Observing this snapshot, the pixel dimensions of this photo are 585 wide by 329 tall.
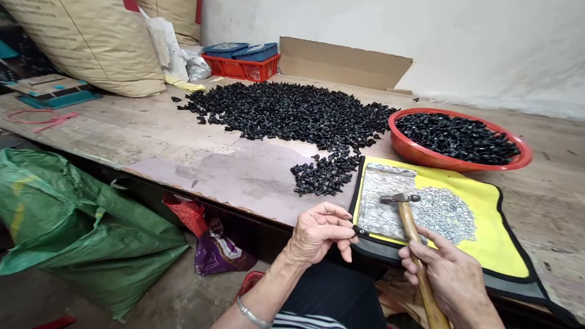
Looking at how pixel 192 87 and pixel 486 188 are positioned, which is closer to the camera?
pixel 486 188

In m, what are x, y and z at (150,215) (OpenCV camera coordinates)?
(-0.619, 0.293, 0.741)

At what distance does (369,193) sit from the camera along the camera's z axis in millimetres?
373

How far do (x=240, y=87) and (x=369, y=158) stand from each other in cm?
67.2

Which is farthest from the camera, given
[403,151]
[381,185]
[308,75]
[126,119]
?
[308,75]

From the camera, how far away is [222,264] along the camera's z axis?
72.7 centimetres

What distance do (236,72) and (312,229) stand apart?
0.972 m

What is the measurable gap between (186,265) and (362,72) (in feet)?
4.903

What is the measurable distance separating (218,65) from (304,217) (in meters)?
1.005

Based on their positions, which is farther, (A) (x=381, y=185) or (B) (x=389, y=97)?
(B) (x=389, y=97)

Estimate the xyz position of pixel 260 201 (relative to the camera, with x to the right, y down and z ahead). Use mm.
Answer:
(-65, 103, 358)

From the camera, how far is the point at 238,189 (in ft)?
1.240

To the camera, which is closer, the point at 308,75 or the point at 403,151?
the point at 403,151

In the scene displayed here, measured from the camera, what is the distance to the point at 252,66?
0.801 metres

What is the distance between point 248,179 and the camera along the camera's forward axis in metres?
0.400

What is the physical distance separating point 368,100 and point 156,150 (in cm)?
81.6

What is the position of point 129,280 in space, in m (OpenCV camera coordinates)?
(-0.690, 0.648, 0.711)

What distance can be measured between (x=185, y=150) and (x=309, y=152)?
0.335 meters

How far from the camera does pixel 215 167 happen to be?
427 mm

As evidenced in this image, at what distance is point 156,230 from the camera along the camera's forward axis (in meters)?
0.749

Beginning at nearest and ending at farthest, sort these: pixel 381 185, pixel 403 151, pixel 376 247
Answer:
1. pixel 376 247
2. pixel 381 185
3. pixel 403 151

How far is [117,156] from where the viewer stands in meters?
0.440

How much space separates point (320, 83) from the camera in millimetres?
878
